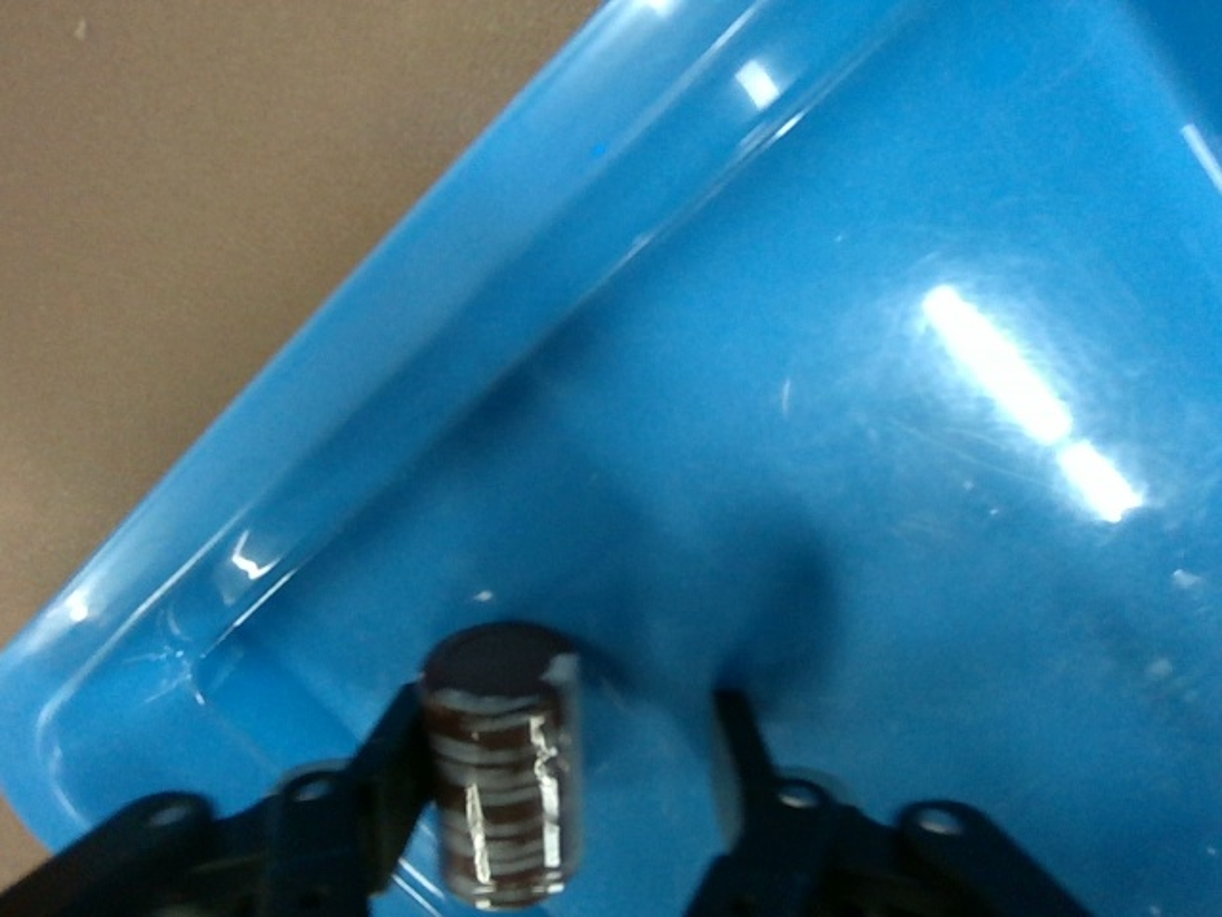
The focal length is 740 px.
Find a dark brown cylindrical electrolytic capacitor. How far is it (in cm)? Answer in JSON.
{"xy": [499, 686], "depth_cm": 12.9}
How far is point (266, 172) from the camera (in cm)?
12.7
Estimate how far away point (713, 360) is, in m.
0.13
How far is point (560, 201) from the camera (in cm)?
9.2
